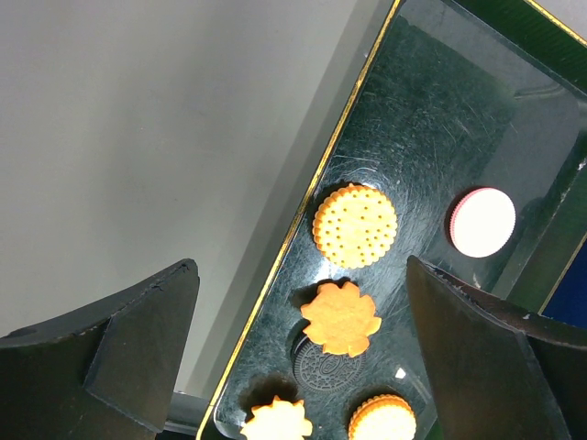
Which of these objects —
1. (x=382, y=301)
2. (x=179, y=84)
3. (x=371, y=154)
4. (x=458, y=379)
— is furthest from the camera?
(x=382, y=301)

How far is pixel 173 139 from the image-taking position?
0.602 ft

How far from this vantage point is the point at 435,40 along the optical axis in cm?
19.6

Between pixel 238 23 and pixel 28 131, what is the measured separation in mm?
114

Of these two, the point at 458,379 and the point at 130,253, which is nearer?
the point at 458,379

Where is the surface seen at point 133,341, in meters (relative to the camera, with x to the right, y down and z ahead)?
(-0.043, 0.032, 0.094)

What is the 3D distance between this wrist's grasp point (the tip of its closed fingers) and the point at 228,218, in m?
0.067

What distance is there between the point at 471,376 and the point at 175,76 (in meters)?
0.176

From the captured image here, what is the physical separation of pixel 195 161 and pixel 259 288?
81 mm

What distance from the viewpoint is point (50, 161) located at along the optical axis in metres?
0.175

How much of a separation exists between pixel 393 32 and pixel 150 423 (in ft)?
0.673

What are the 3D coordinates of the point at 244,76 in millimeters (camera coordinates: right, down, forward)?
(-28, -74, 183)

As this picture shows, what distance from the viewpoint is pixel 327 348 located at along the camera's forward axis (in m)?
0.195

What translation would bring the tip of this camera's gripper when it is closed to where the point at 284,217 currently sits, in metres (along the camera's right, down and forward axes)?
(-0.009, -0.021, 0.056)

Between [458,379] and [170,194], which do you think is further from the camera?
[170,194]

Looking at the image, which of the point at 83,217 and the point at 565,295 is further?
the point at 565,295

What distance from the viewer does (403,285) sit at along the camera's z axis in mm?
230

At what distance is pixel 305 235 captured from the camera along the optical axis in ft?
0.683

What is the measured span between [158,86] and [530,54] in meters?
0.211

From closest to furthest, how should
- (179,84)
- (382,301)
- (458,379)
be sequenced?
(458,379), (179,84), (382,301)

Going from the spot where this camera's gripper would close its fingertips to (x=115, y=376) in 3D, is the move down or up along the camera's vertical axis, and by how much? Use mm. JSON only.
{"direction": "down", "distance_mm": 18}

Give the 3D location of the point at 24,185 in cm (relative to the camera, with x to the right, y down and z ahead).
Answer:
(-13.5, -1.7, 17.5)

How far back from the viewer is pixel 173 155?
185 mm

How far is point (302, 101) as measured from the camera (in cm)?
19.2

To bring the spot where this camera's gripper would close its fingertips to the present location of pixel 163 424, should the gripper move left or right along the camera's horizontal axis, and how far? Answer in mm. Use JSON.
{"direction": "left", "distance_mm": 44}

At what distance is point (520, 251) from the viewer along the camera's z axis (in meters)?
0.244

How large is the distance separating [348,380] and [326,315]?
0.052m
